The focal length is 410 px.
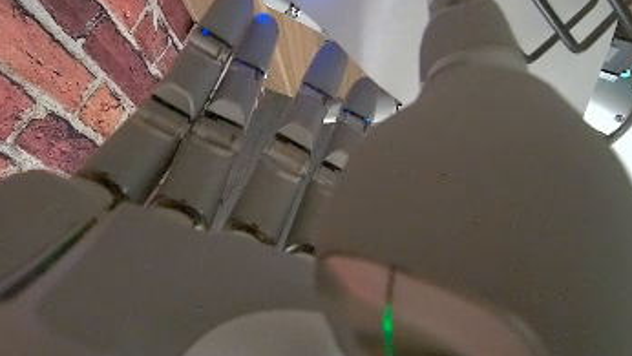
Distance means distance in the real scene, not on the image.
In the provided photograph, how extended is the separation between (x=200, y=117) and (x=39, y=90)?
0.499 m

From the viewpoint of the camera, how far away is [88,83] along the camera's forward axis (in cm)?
54.9

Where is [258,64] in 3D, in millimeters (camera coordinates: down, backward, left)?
(-30, -113, 16)

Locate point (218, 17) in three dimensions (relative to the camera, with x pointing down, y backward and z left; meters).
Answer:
(-0.043, -0.112, 0.028)

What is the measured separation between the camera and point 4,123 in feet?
1.508

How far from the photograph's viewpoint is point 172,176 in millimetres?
96

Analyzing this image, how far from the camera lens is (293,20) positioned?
588mm

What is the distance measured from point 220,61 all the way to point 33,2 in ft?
1.520

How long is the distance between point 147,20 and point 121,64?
7.5cm

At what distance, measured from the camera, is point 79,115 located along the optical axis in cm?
55.4

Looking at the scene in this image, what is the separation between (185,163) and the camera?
9.7 cm

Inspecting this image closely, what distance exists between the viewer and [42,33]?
1.498 ft

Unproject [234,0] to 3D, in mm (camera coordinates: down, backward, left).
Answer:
(-49, -116, 24)

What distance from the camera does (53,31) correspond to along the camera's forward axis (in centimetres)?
47.0

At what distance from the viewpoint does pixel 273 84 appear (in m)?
0.789
